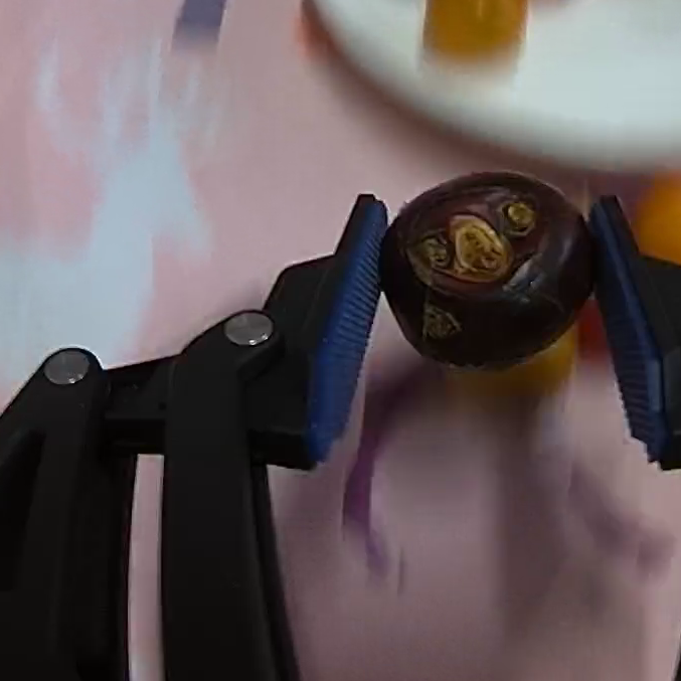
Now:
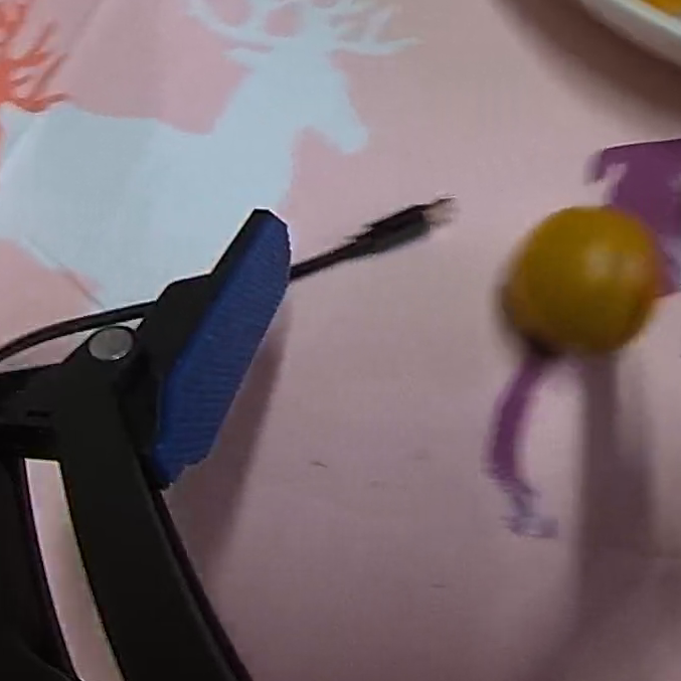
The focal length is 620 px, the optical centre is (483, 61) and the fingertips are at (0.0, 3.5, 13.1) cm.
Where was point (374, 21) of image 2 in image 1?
[213, 116]
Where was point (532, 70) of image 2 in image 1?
[356, 152]
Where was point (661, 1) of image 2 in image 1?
[473, 68]
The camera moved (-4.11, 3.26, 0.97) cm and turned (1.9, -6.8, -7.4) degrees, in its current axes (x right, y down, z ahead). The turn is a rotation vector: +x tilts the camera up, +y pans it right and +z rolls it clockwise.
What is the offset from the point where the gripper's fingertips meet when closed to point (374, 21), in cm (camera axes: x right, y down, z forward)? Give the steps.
In image 1: (213, 116)
Lens distortion: too large to triangulate
Depth by eye: about 23.1 cm
Right of the camera = (x - centre x) * depth / focal length = (374 - 483) * 23.1 / 620 = -4.1 cm
Down from the camera = (y - centre y) * depth / focal length = (21 - 61) * 23.1 / 620 = -1.5 cm
From the fingertips = (right, down, depth) - fingertips = (-4.1, -1.5, 23.1) - (0.0, 3.5, 13.1) = (-4.1, -5.0, 10.0) cm
Would closing now pinch that exact spot? no
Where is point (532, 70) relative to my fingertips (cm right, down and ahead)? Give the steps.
In image 1: (356, 152)
Lens distortion: small
With the camera's turn undone = (356, 152) rotated by (-1.9, 6.8, 7.4) degrees = (419, 159)
Parallax in x = 419 - 532 = -113 px
Pixels from centre = 419 - 483 = -64 px
Depth = (focal length * move right - pixels from centre * move ahead) / parallax = (620 * (-4.11) - (-64) * 0.97) / (-113) = (-2548.2 - (-62.08)) / (-113) = -2486.12 / (-113) = 22.0 cm
Right of the camera = (x - centre x) * depth / focal length = (532 - 483) * 22.0 / 620 = 1.7 cm
Down from the camera = (y - centre y) * depth / focal length = (70 - 61) * 22.0 / 620 = 0.3 cm
From the fingertips = (right, down, depth) - fingertips = (1.7, 0.3, 22.0) - (0.0, 3.5, 13.1) = (1.7, -3.2, 8.9) cm
Would closing now pinch that exact spot? no
